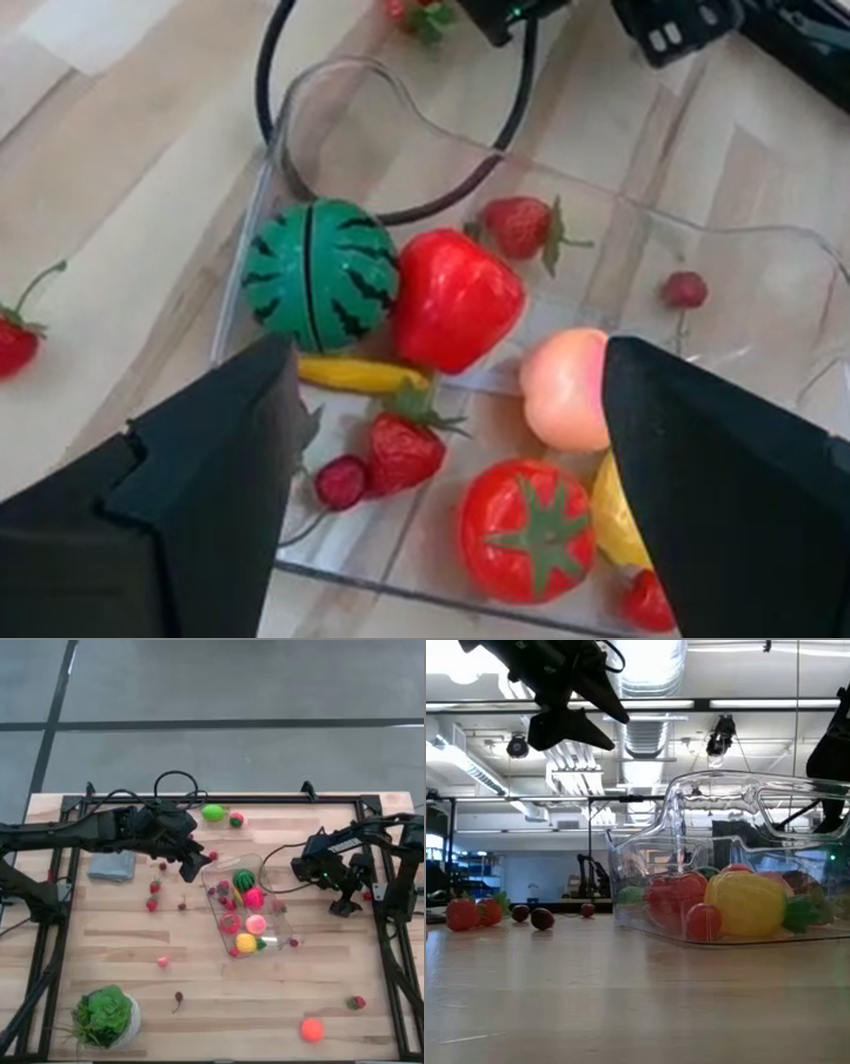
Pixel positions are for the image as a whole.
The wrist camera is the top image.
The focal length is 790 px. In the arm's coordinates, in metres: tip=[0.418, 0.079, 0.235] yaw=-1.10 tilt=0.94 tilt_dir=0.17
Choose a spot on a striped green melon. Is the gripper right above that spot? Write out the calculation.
Striped green melon: pixel (315, 270)
Going straight down, the gripper lands at: (186, 569)
Error right in the picture ≈ 0.024 m
Error up in the picture ≈ 0.096 m
Picture right, in the arm's axes = (cos(yaw), sin(yaw)) = (cos(-1.10), sin(-1.10)) = (0.454, -0.891)
Picture up, in the arm's axes = (-sin(yaw), cos(yaw)) = (0.891, 0.454)
Move = error right * picture right + error up * picture up = 0.024 * (0.454, -0.891) + 0.096 * (0.891, 0.454) = (0.096, 0.022) m
New position = tip + move = (0.418, 0.079) + (0.096, 0.022) = (0.514, 0.101) m
Length of the move = sqrt(0.096^2 + 0.022^2) = 0.098 m
Lined up (within 0.02 m)? 0.098 >= 0.02, so no
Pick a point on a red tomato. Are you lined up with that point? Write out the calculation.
Red tomato: pixel (529, 527)
Going straight down, the gripper lands at: (186, 569)
Error right in the picture ≈ 0.115 m
Error up in the picture ≈ 0.014 m
Picture right, in the arm's axes = (cos(yaw), sin(yaw)) = (cos(-1.10), sin(-1.10)) = (0.454, -0.891)
Picture up, in the arm's axes = (-sin(yaw), cos(yaw)) = (0.891, 0.454)
Move = error right * picture right + error up * picture up = 0.115 * (0.454, -0.891) + 0.014 * (0.891, 0.454) = (0.065, -0.096) m
New position = tip + move = (0.418, 0.079) + (0.065, -0.096) = (0.483, -0.017) m
Length of the move = sqrt(0.065^2 + (-0.096)^2) = 0.116 m
Lined up (within 0.02 m)? 0.116 >= 0.02, so no
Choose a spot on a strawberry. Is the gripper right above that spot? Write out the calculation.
Strawberry: pixel (519, 229)
Going straight down, the gripper lands at: (186, 569)
Error right in the picture ≈ 0.136 m
Error up in the picture ≈ 0.157 m
Picture right, in the arm's axes = (cos(yaw), sin(yaw)) = (cos(-1.10), sin(-1.10)) = (0.454, -0.891)
Picture up, in the arm's axes = (-sin(yaw), cos(yaw)) = (0.891, 0.454)
Move = error right * picture right + error up * picture up = 0.136 * (0.454, -0.891) + 0.157 * (0.891, 0.454) = (0.202, -0.050) m
New position = tip + move = (0.418, 0.079) + (0.202, -0.050) = (0.620, 0.029) m
Length of the move = sqrt(0.202^2 + (-0.050)^2) = 0.208 m
Lined up (within 0.02 m)? 0.208 >= 0.02, so no
